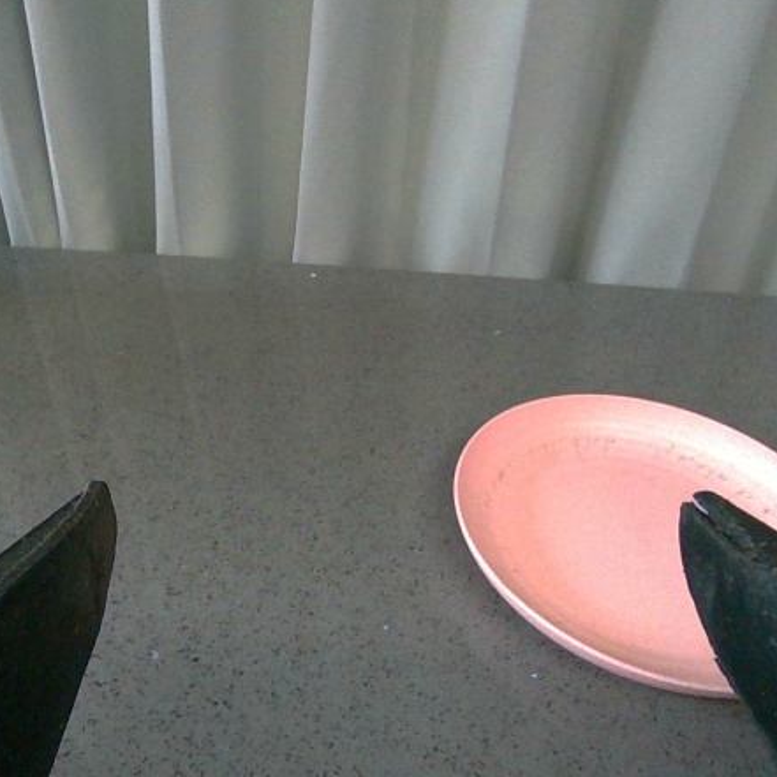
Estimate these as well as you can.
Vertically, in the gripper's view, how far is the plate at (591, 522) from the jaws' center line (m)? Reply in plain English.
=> Nudge it 0.225 meters down.
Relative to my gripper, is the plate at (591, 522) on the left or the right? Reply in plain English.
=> Right for the plate at (591, 522).
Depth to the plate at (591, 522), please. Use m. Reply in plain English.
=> The plate at (591, 522) sits about 0.423 meters away.
